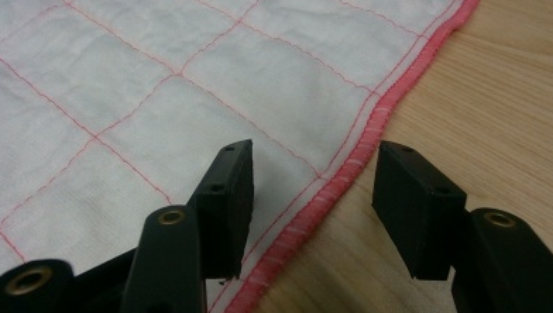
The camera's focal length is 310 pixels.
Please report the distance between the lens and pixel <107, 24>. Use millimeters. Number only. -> 170
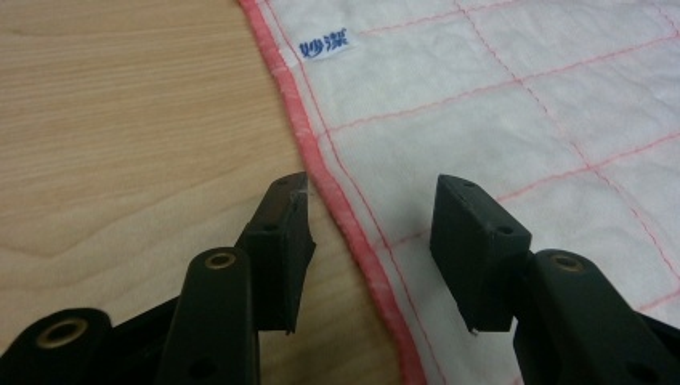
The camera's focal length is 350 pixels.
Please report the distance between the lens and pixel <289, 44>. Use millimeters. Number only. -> 153
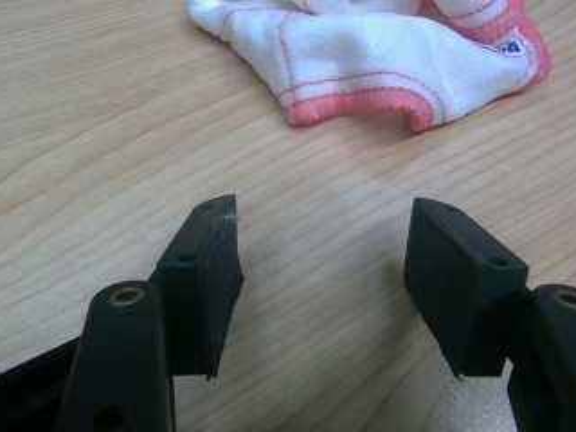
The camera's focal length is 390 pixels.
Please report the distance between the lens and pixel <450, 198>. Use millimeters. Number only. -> 121
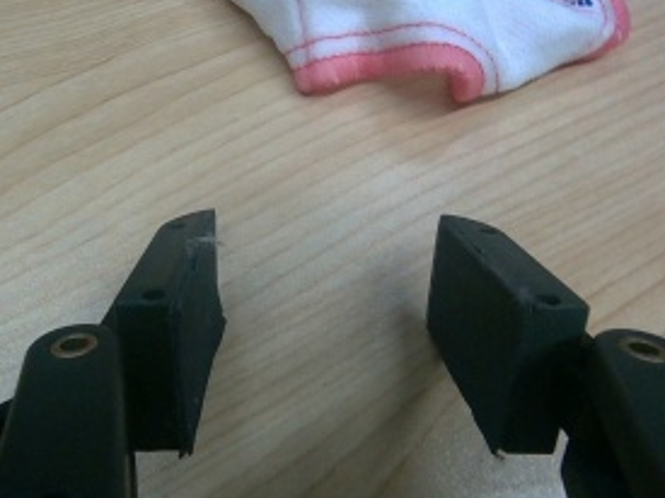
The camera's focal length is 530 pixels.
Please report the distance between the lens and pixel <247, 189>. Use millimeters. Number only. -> 123
